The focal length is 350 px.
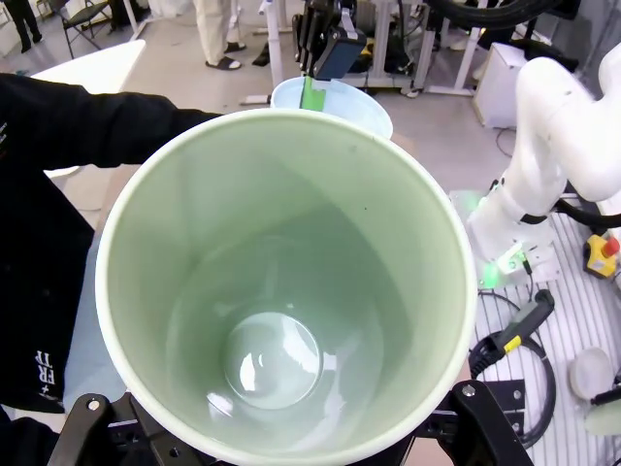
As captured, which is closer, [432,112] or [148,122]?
[148,122]

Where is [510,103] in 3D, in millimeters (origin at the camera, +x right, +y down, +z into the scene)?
(1208, -799, 1699)

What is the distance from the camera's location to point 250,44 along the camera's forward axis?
240.8 cm

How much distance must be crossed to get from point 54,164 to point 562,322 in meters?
0.962

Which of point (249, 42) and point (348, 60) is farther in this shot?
point (249, 42)

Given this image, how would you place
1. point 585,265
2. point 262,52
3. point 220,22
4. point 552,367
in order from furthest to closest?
point 262,52 → point 220,22 → point 585,265 → point 552,367

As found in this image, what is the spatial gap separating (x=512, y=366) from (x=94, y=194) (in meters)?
2.028

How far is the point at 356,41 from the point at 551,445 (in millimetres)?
740

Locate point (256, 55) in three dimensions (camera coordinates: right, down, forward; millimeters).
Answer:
(-340, -1344, 2313)

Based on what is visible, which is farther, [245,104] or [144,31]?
[144,31]

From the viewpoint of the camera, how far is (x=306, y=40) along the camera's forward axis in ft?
1.014

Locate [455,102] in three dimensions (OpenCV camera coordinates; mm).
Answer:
(988, -897, 2025)

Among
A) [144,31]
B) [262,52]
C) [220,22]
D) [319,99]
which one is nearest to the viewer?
[319,99]

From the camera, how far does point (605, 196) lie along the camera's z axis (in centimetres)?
36.3

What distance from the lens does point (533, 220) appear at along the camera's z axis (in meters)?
0.531

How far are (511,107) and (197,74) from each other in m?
2.083

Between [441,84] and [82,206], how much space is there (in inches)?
92.15

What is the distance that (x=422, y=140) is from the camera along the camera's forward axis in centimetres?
185.0

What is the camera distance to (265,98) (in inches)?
78.71

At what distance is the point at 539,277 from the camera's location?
0.630 meters

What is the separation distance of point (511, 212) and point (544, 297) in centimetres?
19.8

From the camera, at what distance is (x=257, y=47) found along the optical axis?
2378 millimetres

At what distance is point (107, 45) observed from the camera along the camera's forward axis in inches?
105.39
